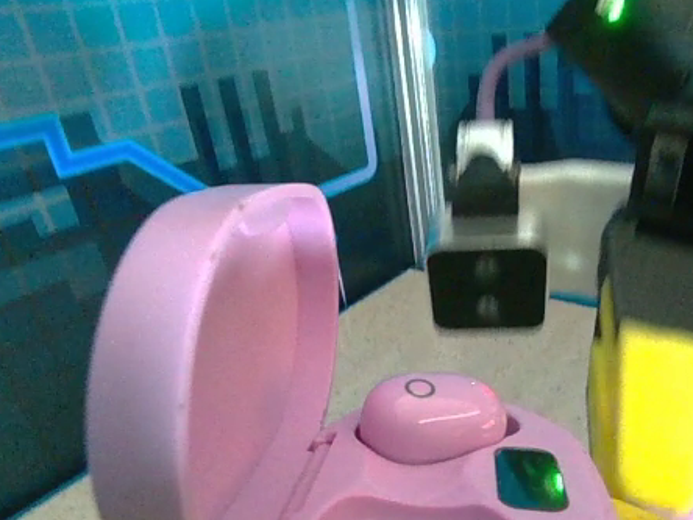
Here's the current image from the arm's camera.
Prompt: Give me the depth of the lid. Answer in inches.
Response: approximately 2.6 inches

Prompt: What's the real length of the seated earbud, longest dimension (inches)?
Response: approximately 0.8 inches

